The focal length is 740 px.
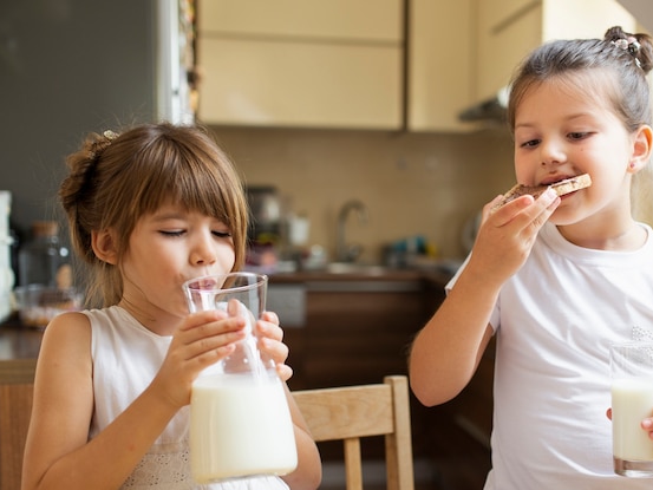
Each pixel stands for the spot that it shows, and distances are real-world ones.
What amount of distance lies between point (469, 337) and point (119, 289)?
19.0 inches

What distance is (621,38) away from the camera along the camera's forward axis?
1037 mm

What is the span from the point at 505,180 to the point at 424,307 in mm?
890

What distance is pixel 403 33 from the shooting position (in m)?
3.55

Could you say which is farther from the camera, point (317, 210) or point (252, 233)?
point (317, 210)

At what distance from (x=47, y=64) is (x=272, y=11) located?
1.77 meters

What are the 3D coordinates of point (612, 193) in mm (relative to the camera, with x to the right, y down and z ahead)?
(370, -67, 944)

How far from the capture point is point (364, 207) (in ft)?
12.4

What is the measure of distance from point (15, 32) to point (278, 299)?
5.30 ft

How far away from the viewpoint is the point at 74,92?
1832 mm

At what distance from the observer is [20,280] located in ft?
5.88

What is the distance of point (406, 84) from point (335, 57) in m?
0.37

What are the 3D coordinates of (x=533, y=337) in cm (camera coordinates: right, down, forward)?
(28, 13, 101)

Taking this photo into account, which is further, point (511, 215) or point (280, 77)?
point (280, 77)

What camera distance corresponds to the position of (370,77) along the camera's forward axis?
3510 millimetres

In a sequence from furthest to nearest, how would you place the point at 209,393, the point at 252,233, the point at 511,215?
the point at 252,233 > the point at 511,215 > the point at 209,393

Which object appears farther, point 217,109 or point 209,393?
point 217,109

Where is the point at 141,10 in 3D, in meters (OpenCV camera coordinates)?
(-0.46, -0.58, 1.83)

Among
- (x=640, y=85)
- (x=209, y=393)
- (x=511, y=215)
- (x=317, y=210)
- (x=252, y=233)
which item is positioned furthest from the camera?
(x=317, y=210)

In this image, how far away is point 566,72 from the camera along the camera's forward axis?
37.8 inches

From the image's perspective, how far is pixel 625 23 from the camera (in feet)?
8.30

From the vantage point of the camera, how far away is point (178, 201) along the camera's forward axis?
88cm

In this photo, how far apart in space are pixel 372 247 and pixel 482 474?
138 cm
